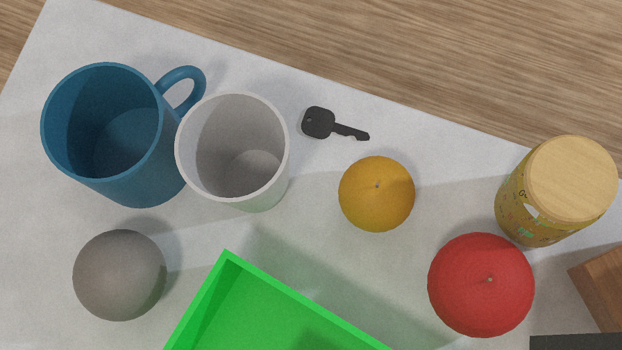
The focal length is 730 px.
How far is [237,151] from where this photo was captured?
61.1cm

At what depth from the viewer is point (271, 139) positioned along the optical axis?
1.895ft

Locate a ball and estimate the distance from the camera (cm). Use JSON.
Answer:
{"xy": [119, 275], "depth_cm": 53.6}

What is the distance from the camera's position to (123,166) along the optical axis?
0.624 metres

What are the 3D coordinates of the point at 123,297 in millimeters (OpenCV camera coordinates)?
(-138, 91, 538)

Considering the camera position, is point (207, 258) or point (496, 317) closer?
point (496, 317)

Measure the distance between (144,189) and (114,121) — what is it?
9.9 cm

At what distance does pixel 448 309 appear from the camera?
1.720 ft

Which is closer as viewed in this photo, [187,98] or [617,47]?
[187,98]

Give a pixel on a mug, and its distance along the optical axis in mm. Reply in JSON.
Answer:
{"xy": [118, 131], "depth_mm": 631}

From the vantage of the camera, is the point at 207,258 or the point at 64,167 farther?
the point at 207,258

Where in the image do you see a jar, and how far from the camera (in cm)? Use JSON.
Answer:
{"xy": [556, 191], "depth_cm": 47.6}

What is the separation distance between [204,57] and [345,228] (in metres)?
0.197

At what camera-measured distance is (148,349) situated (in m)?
0.591

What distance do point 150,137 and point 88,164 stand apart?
56 millimetres

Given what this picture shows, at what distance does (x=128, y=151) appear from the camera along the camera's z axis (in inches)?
24.66

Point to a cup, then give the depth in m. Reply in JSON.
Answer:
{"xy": [234, 151], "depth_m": 0.608}

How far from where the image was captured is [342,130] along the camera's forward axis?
24.33 inches

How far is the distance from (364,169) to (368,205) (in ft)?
0.095

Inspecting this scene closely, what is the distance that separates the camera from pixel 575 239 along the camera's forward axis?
58.6 cm

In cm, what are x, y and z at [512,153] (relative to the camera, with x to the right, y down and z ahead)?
(16.7, -1.8, 60.5)
